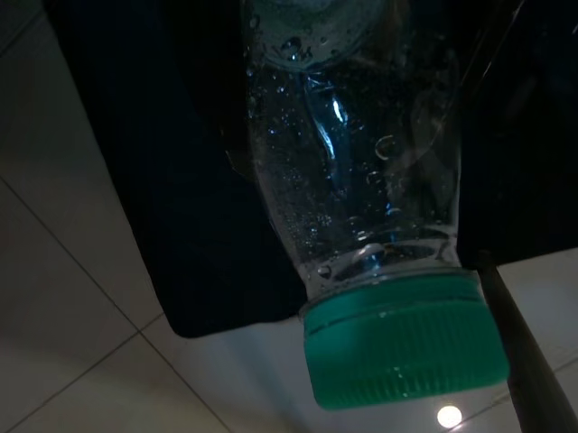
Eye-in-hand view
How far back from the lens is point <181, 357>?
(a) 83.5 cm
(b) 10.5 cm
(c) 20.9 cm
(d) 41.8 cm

(a)

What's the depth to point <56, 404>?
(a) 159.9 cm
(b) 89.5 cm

(b)

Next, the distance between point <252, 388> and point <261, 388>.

2.1 cm

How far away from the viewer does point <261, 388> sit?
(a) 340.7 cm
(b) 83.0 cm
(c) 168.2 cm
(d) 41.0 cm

(b)

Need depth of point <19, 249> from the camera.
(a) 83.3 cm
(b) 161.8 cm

(a)

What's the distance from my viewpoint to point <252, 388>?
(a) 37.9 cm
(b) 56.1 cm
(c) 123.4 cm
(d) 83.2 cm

(d)

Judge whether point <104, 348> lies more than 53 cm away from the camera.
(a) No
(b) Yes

(b)

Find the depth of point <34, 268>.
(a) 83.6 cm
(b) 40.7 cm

(a)

